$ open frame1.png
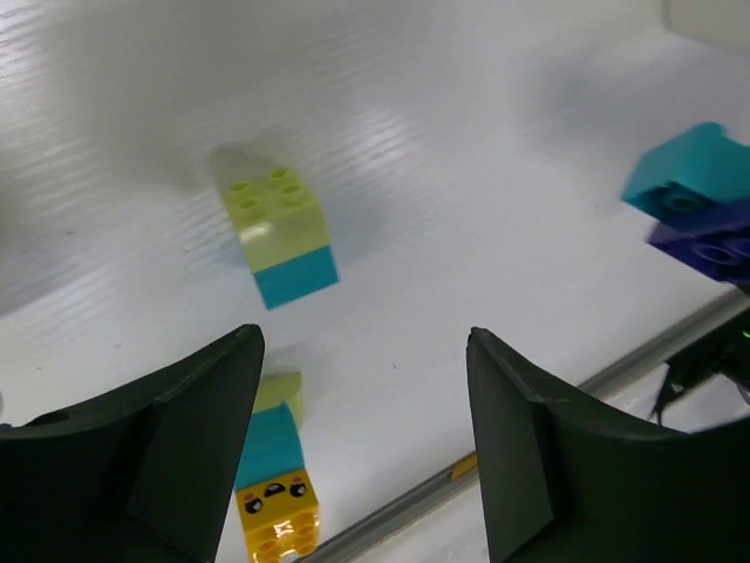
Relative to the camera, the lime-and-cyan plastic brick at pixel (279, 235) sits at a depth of 16cm.
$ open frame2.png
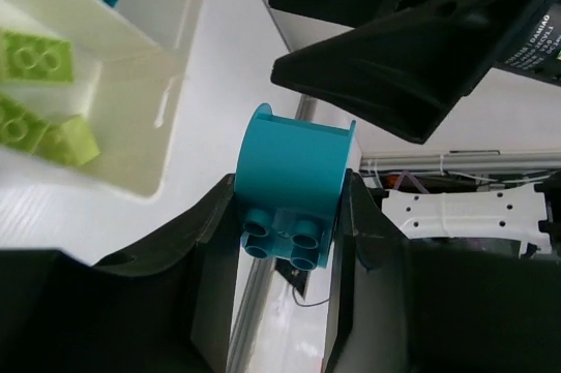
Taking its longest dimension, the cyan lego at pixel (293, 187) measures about 5cm.
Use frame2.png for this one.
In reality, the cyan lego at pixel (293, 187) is 3cm wide.
